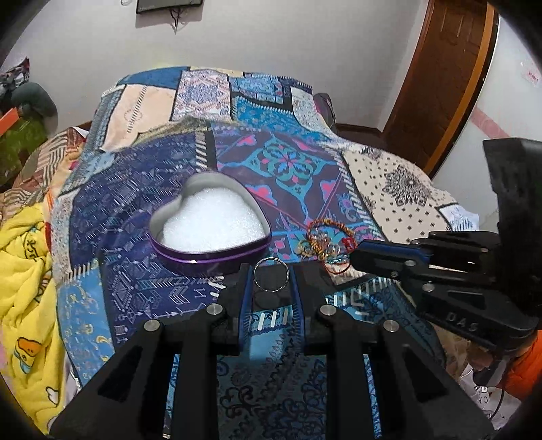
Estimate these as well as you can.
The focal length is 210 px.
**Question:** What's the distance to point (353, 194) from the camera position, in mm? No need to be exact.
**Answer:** 281 millimeters

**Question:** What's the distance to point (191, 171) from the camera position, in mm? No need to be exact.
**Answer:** 228 millimeters

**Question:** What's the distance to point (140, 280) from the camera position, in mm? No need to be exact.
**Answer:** 142 millimeters

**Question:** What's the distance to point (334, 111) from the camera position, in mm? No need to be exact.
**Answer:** 1652 millimeters

